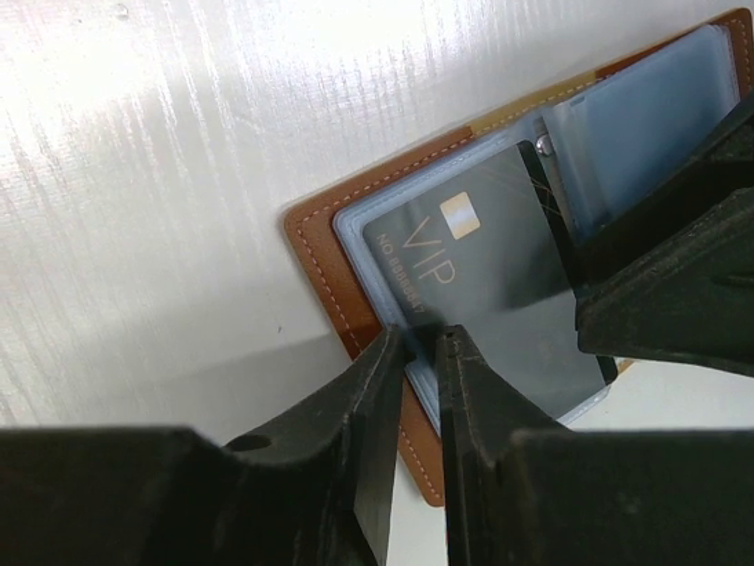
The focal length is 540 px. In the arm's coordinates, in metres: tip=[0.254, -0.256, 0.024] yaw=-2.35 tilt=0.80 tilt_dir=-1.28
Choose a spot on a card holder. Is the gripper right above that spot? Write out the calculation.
Card holder: at (310, 233)
Going straight down, the gripper lands at: (415, 333)
Gap right in the image ≈ -0.027 m
Gap up in the image ≈ 0.029 m
Image right, in the arm's axes = (cos(yaw), sin(yaw)) = (cos(-2.35), sin(-2.35)) = (-0.703, -0.711)
Image up, in the arm's axes = (-sin(yaw), cos(yaw)) = (0.711, -0.703)
Move = gap right · image right + gap up · image up = -0.027 · (-0.703, -0.711) + 0.029 · (0.711, -0.703) = (0.040, -0.001) m
New position = tip + move = (0.254, -0.256) + (0.040, -0.001) = (0.294, -0.257) m
Distance to move = √(0.040² + (-0.001)²) = 0.040 m
Lined up (within 0.02 m)? 0.040 ≥ 0.02, so no
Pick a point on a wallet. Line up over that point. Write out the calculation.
Wallet: at (638, 111)
Going straight down, the gripper lands at: (415, 333)
Gap right in the image ≈ 0.070 m
Gap up in the image ≈ 0.062 m
Image right, in the arm's axes = (cos(yaw), sin(yaw)) = (cos(-2.35), sin(-2.35)) = (-0.703, -0.711)
Image up, in the arm's axes = (-sin(yaw), cos(yaw)) = (0.711, -0.703)
Move = gap right · image right + gap up · image up = 0.070 · (-0.703, -0.711) + 0.062 · (0.711, -0.703) = (-0.005, -0.093) m
New position = tip + move = (0.254, -0.256) + (-0.005, -0.093) = (0.249, -0.349) m
Distance to move = √((-0.005)² + (-0.093)²) = 0.093 m
Lined up before moving (within 0.02 m)? 0.093 ≥ 0.02, so no
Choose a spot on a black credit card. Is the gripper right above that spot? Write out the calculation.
Black credit card: at (473, 254)
Going straight down, the gripper lands at: (415, 333)
Gap right in the image ≈ 0.017 m
Gap up in the image ≈ 0.021 m
Image right, in the arm's axes = (cos(yaw), sin(yaw)) = (cos(-2.35), sin(-2.35)) = (-0.703, -0.711)
Image up, in the arm's axes = (-sin(yaw), cos(yaw)) = (0.711, -0.703)
Move = gap right · image right + gap up · image up = 0.017 · (-0.703, -0.711) + 0.021 · (0.711, -0.703) = (0.003, -0.027) m
New position = tip + move = (0.254, -0.256) + (0.003, -0.027) = (0.257, -0.283) m
Distance to move = √(0.003² + (-0.027)²) = 0.027 m
Lined up (within 0.02 m)? 0.027 ≥ 0.02, so no
